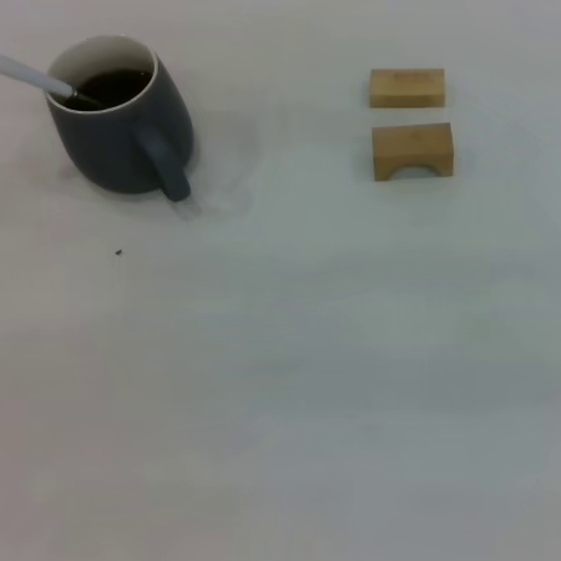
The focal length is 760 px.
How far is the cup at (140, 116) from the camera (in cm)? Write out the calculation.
Actual size ≈ 9.2 cm
Endpoints: (66, 149), (181, 98)
Size in pixels = sqrt((181 - 66)^2 + (149 - 98)^2) = 126 px
Distance from the camera = focal length * actual size / size in pixels = 760 * 9.2 / 126 = 55.5 cm
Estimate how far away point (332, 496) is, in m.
0.474
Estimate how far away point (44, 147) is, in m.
0.611
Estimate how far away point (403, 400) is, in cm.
50.6
